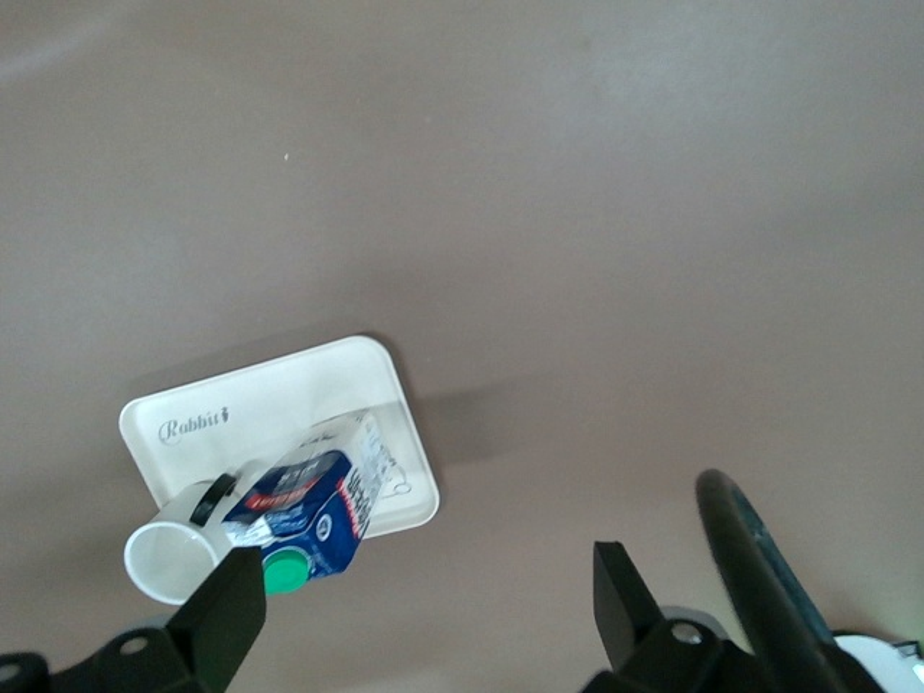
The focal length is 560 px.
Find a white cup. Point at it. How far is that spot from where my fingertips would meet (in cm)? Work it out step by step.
Where the fingertips would meet: pixel (428, 552), depth ≈ 16.4 cm
White cup: pixel (175, 552), depth ≈ 58.2 cm
Ahead = object depth − fingertip depth = 58.2 − 16.4 = 41.8 cm
Right of the fingertips ≈ -29.4 cm
Down from the fingertips ≈ 15.4 cm
Total distance = √(ahead² + right² + down²) = √(41.8² + (-29.4)² + 15.4²) = 53.4 cm
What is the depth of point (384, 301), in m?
0.546
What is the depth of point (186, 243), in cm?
54.1
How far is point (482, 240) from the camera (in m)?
0.524
